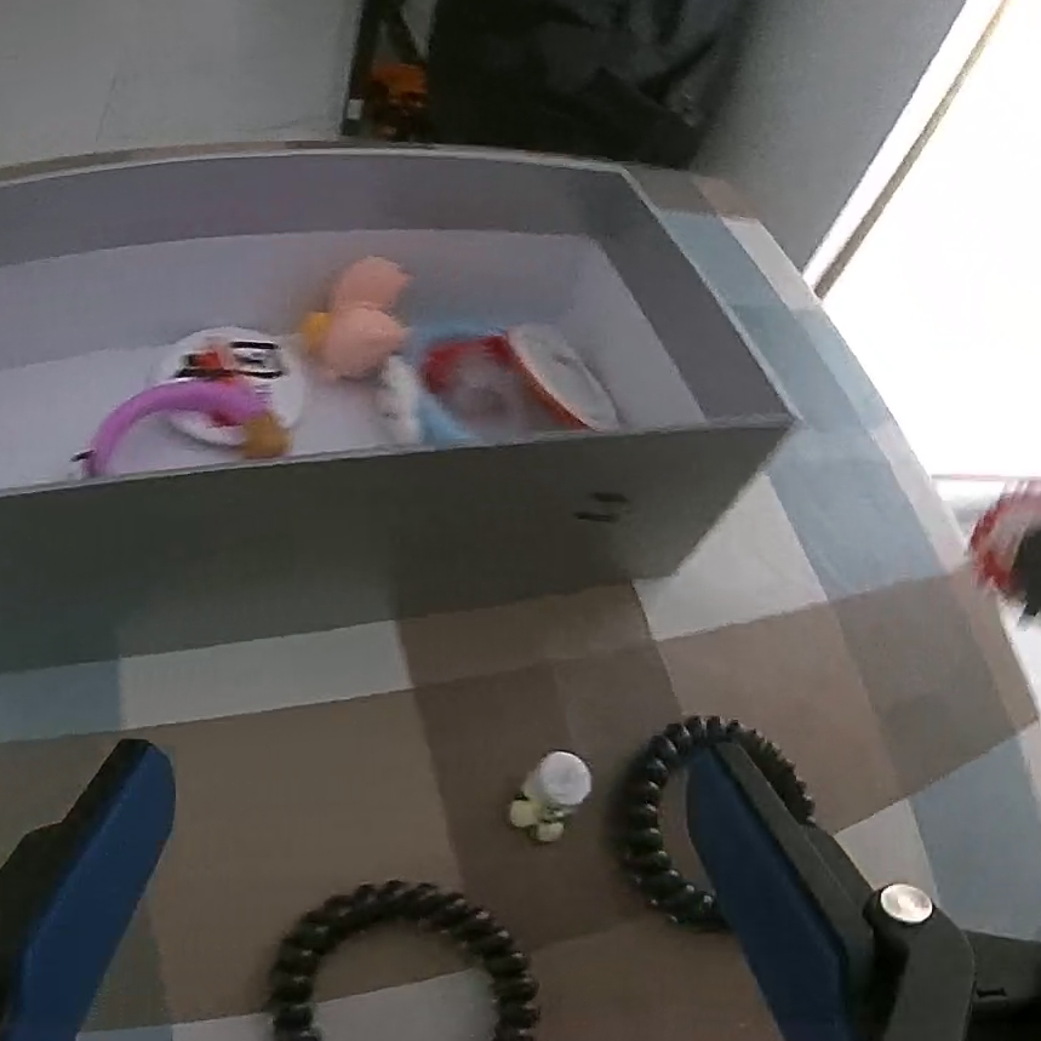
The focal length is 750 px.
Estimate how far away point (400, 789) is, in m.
0.153
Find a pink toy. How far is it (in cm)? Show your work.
Position in the image: (356, 333)
Edges: (324, 372), (404, 270)
Apparent size = sqrt((404 - 324)^2 + (372 - 270)^2) = 130 px
Real size: about 3.6 cm
Distance = focal length * real size / apparent size = 750 * 3.6 / 130 = 20.8 cm
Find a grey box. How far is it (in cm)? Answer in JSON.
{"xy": [47, 290], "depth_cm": 17.1}
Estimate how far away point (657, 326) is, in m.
0.183
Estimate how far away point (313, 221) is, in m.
0.179
